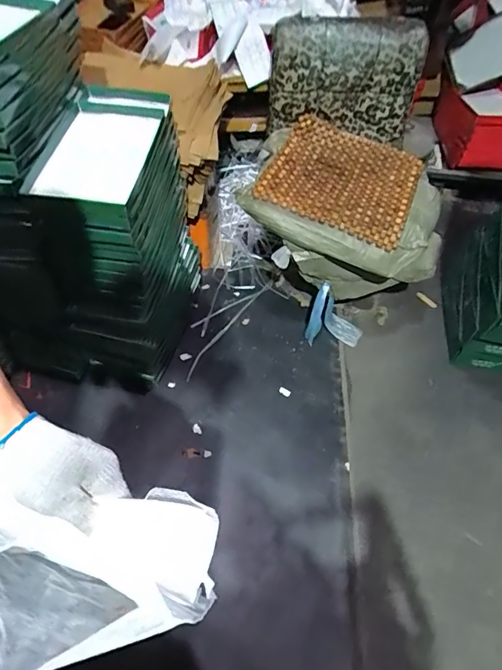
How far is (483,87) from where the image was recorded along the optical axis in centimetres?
176.0

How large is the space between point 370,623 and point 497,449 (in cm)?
59.8

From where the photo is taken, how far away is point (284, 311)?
5.030ft

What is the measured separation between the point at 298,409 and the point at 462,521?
51.6cm

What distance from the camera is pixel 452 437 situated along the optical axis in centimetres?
127.0

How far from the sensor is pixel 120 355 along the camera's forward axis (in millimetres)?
1264

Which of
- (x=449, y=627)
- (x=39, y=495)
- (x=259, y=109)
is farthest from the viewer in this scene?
(x=259, y=109)

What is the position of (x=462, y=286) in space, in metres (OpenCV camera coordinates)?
(0.675, -0.154, 1.391)

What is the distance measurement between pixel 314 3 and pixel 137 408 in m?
1.425

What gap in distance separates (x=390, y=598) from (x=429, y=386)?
604mm

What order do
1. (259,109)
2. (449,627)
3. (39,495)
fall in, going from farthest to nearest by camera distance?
(259,109), (449,627), (39,495)

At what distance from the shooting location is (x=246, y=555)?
43.37 inches

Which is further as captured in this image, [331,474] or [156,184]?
[331,474]

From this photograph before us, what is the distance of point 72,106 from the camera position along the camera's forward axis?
102.6 centimetres

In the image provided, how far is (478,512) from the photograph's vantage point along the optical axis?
115.1 cm

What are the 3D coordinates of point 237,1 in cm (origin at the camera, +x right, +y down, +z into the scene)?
(-4.4, -109.9, 144.1)

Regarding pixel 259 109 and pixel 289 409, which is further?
pixel 259 109

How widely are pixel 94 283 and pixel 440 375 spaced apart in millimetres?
1043

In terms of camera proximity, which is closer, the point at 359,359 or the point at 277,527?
the point at 277,527

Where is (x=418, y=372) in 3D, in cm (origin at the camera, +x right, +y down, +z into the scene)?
(52.6, 11.8, 137.3)

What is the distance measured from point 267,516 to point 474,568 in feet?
1.685

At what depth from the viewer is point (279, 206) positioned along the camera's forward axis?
46.88 inches

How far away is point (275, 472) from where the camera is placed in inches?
47.10
